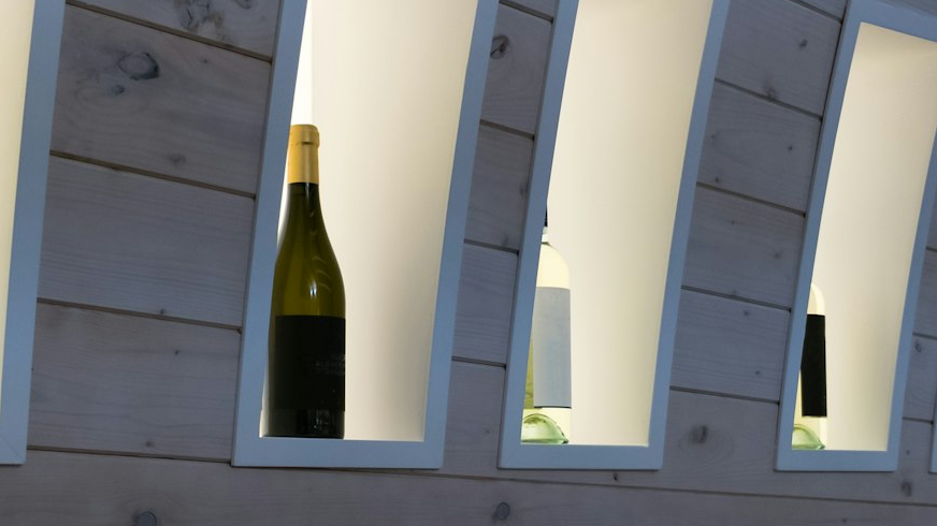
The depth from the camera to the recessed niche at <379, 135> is 7.9 feet.
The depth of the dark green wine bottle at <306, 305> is 7.9 feet.
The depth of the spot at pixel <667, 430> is 8.5 feet.
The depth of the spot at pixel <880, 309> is 9.6 feet.
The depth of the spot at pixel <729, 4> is 8.5 feet.
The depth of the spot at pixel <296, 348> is 7.6 feet.
